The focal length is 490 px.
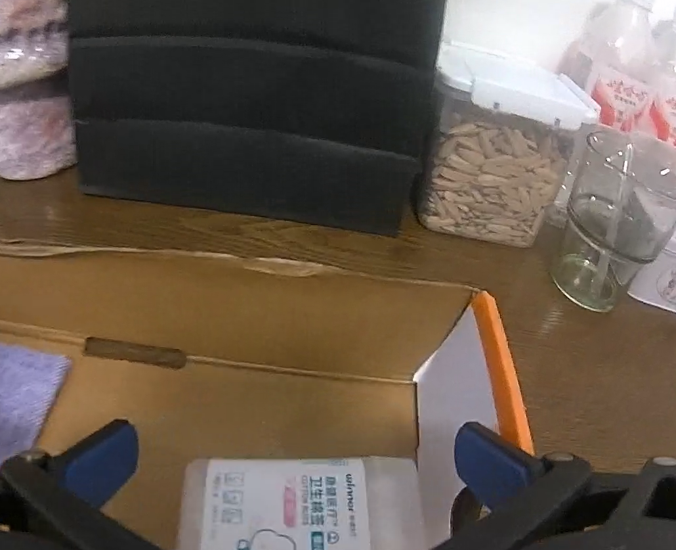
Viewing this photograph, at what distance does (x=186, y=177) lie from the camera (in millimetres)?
344

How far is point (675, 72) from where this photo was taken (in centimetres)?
31.6

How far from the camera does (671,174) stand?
0.342 m

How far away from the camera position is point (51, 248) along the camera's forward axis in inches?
7.90

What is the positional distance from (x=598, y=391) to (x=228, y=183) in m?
0.288

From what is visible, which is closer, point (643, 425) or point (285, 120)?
point (643, 425)

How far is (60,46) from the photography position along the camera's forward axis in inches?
12.01

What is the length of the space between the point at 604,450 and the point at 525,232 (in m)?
0.178

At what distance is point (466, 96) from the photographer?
289 millimetres

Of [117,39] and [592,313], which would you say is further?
[592,313]

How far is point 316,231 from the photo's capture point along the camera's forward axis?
13.91 inches

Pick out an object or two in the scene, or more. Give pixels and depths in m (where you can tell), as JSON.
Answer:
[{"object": "dark wood-grain table", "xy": [625, 394], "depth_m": 0.267}, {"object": "empty drinking glass", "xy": [606, 223]}, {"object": "soft plastic packet", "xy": [297, 506], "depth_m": 0.151}, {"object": "mottled purple-and-white vase", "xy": [15, 52], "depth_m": 0.283}]

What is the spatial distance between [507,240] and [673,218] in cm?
13.4

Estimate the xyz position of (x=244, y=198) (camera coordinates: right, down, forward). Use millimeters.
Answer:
(-68, -56, 351)

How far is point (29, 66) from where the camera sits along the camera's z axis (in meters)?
0.295

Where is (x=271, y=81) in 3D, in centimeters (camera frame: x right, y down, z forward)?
(-4.1, -12.6, 29.9)

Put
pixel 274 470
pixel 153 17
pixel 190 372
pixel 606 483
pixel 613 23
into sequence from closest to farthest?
pixel 606 483
pixel 274 470
pixel 190 372
pixel 153 17
pixel 613 23

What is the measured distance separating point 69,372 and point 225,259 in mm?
110
